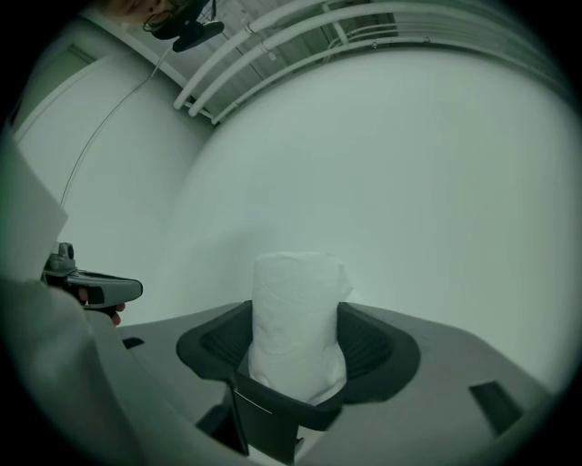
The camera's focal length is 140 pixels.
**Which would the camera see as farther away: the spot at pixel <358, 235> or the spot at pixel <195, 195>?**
the spot at pixel <195, 195>

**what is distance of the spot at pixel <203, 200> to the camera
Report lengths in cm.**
roughly 47.3 cm

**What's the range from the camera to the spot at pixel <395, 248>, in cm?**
roughly 13.9 cm

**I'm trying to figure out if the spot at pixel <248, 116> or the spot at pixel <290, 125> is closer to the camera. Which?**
the spot at pixel <290, 125>

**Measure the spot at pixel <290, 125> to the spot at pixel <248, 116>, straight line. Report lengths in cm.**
roughly 55.8 cm

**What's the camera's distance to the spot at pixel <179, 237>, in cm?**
roughly 49.8 cm

